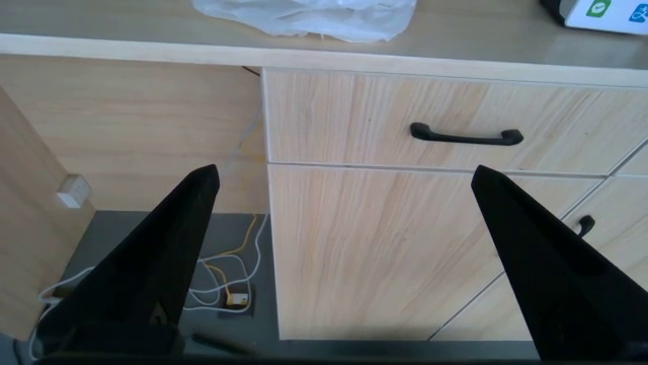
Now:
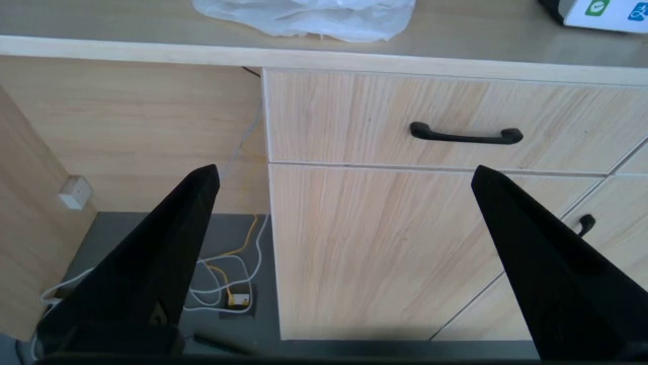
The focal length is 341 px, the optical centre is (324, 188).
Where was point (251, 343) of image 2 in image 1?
[250, 342]
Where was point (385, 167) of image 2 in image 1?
[385, 168]
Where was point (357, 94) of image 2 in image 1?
[358, 95]
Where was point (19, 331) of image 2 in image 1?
[18, 330]
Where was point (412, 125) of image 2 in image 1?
[412, 125]
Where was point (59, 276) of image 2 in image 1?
[57, 275]
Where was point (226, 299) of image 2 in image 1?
[224, 299]
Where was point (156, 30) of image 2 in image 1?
[155, 29]
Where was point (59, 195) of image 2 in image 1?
[57, 193]
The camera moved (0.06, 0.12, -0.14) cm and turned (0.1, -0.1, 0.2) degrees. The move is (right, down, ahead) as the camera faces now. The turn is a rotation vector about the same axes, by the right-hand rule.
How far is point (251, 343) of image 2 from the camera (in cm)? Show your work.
Match in image 1: (250, 342)
Lens distortion: small
Without the rotation = (250, 342) rotated by (-0.1, 0.1, -0.2) degrees = (251, 343)
Parallax in x = 251 − 251 = 0 px, too small to triangulate
Estimated depth ≈ 105.6 cm
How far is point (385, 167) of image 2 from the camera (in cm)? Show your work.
Match in image 1: (385, 168)
Lens distortion: small
Without the rotation = (385, 168) rotated by (-0.1, 0.1, -0.2) degrees = (386, 168)
Parallax in x = 386 − 385 = 1 px, too small to triangulate
Estimated depth ≈ 42.9 cm
